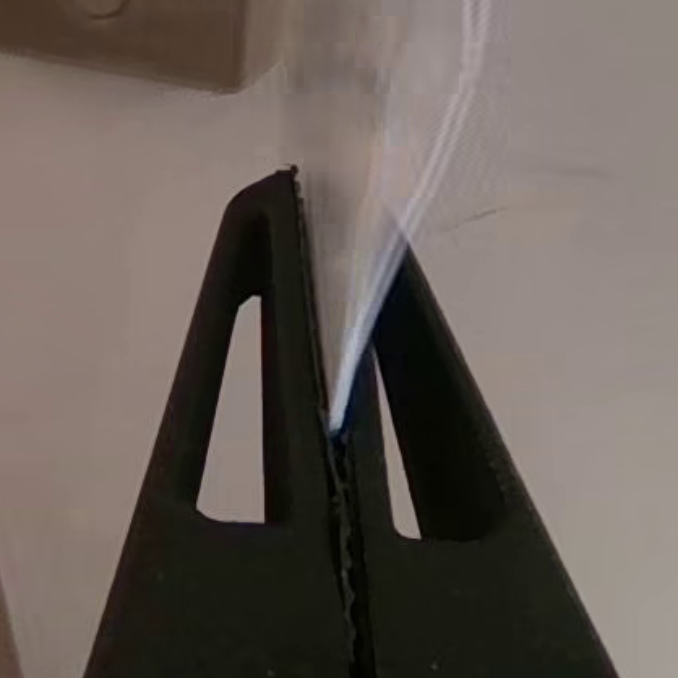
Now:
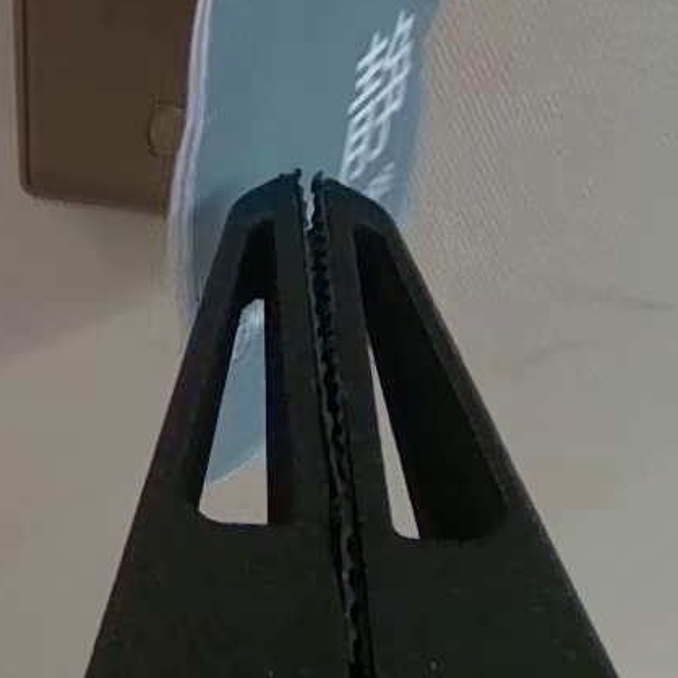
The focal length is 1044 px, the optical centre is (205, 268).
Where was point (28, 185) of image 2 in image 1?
out of view
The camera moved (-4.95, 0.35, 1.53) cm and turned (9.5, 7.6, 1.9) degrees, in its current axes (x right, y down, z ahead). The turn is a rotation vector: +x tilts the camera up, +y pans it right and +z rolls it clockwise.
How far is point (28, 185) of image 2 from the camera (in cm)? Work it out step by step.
In image 1: out of view, so can't triangulate
Depth by eye ≈ 21.7 cm
